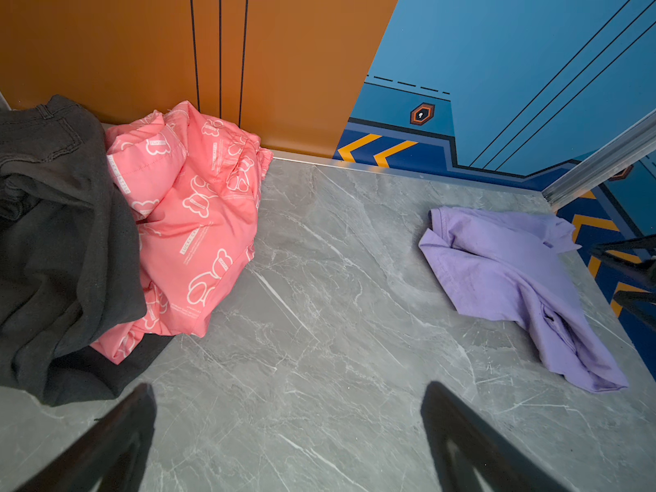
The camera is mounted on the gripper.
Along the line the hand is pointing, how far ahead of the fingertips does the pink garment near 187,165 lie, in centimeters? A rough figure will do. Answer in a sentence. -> The approach-axis offset between the TCP and the pink garment near 187,165 is 31cm.
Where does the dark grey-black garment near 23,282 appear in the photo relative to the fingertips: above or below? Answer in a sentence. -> In the photo, the dark grey-black garment near 23,282 is above the fingertips.
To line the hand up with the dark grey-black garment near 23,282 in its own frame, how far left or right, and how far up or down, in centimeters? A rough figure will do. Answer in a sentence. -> To center the dark grey-black garment near 23,282 on the tool axis, the gripper moves 25cm to the left and 6cm down.
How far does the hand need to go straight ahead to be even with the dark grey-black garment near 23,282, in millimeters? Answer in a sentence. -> In the gripper's forward direction, the gap from the tips to the dark grey-black garment near 23,282 measures 160mm.
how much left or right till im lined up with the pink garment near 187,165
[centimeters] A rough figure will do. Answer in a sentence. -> In the left-right direction, the pink garment near 187,165 is displaced from the claw by 14cm to the left.
